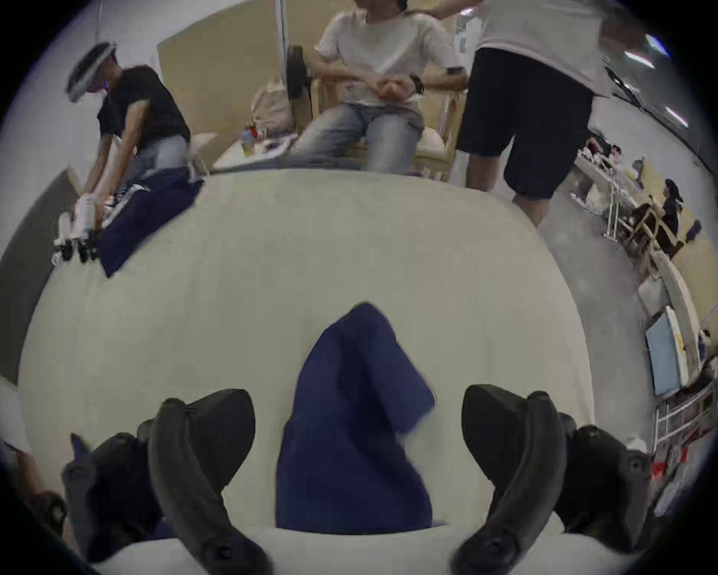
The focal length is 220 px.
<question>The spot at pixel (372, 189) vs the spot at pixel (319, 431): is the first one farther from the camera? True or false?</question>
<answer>true</answer>
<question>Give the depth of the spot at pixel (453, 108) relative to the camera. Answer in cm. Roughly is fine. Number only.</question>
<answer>60</answer>
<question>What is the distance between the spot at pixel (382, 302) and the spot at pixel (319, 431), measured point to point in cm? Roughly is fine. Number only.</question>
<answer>16</answer>
